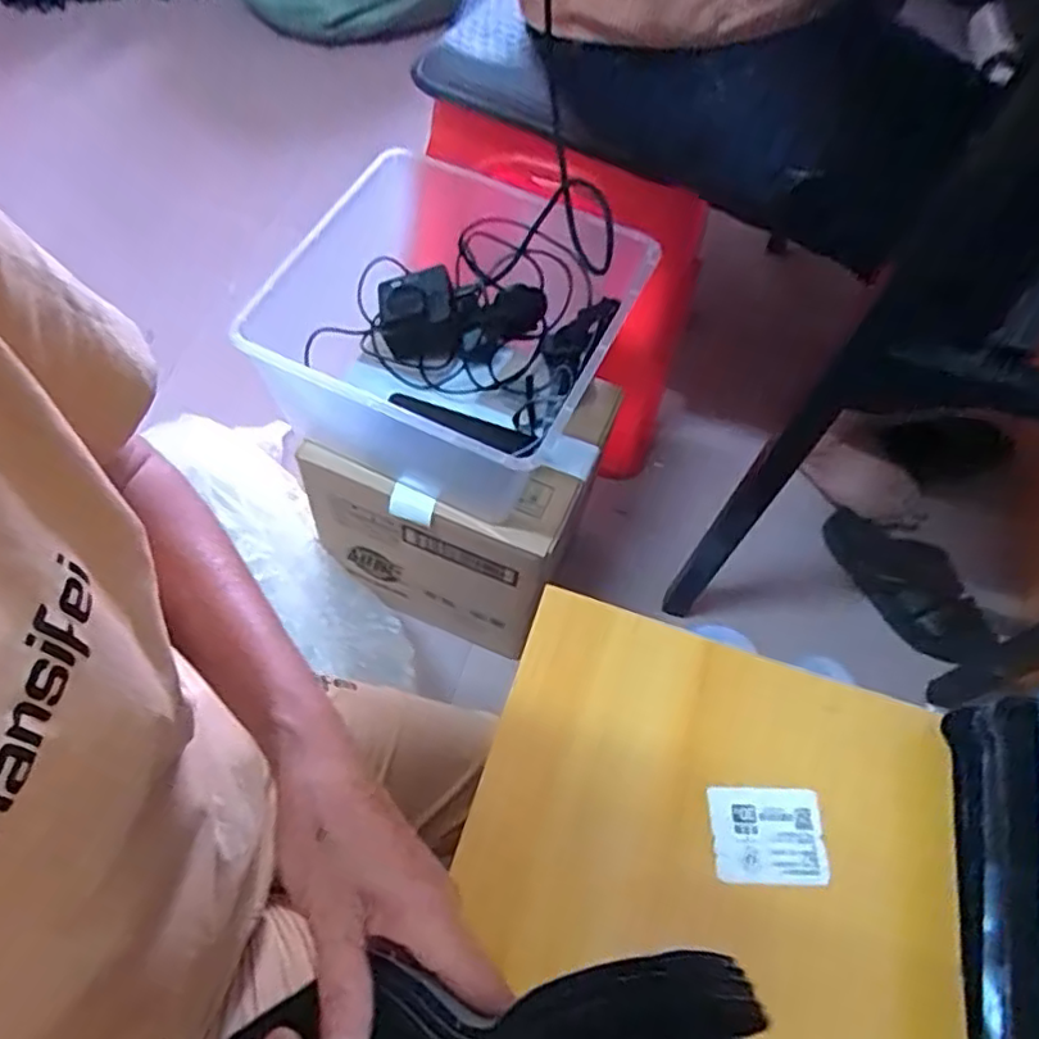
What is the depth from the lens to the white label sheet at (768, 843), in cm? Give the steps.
Edge pixels: (710, 835), (824, 835)
Physical size parallel to the image plane ~ 6.1 cm
Size in the image = 824 - 710 = 114 px
Focal length ~ 740 px
Distance = focal length * physical size / size in the image = 740 * 6.1 / 114 = 39.6 cm
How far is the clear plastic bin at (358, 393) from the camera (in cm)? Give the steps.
Edge pixels: (295, 247), (580, 402)
Physical size parallel to the image plane ~ 32.3 cm
Size in the image = sqrt((580 - 295)**2 + (402 - 247)**2) = 324 px
Distance = focal length * physical size / size in the image = 740 * 32.3 / 324 = 73.8 cm
